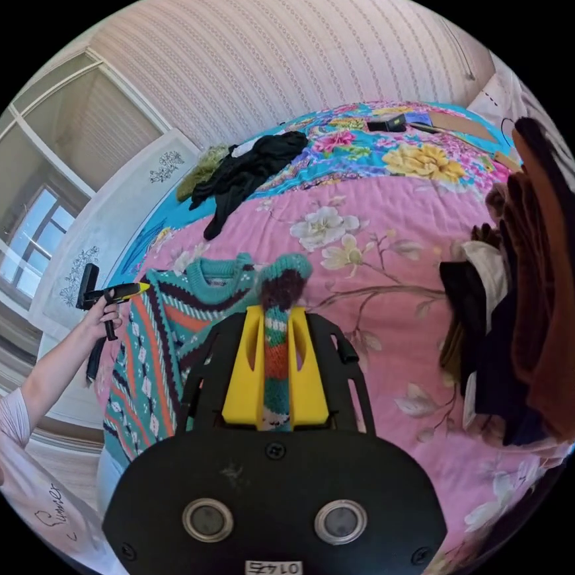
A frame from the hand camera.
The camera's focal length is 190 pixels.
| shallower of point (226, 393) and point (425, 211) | point (226, 393) |
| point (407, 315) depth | 18.8 centimeters |
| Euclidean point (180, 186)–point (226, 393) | 119.3 centimeters |
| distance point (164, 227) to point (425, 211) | 103.1 centimeters |
